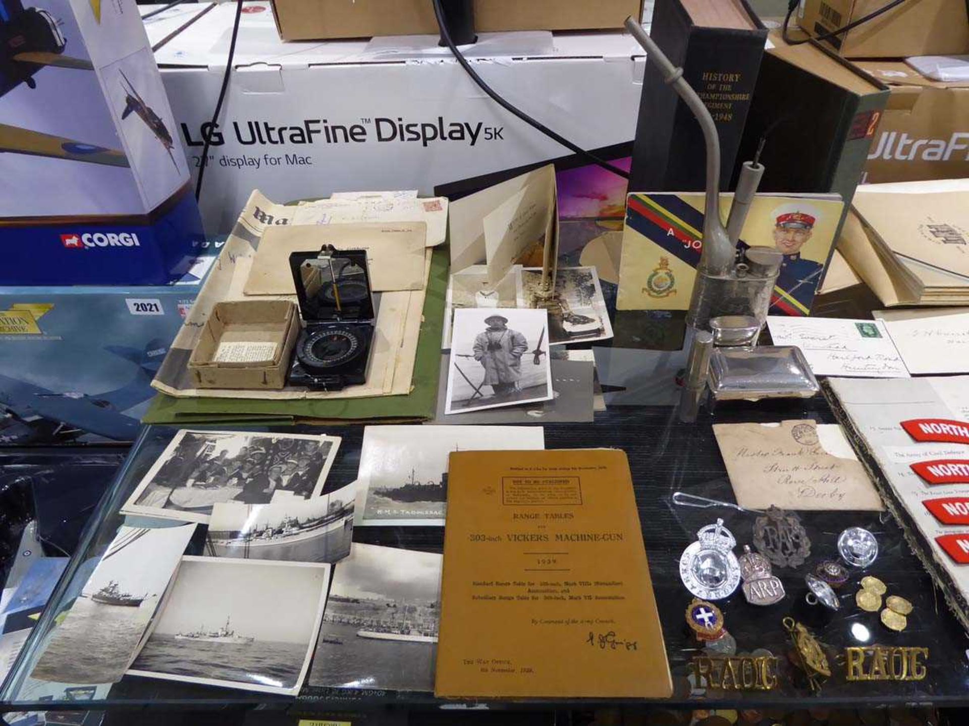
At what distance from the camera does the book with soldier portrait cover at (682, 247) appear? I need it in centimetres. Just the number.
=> 65.6
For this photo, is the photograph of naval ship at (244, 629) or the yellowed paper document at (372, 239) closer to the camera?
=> photograph of naval ship
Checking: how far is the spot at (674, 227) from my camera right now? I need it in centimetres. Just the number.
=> 64.6
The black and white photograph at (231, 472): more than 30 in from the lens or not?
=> no
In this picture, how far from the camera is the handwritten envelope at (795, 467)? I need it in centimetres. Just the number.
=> 56.8
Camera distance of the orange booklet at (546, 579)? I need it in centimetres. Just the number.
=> 50.5
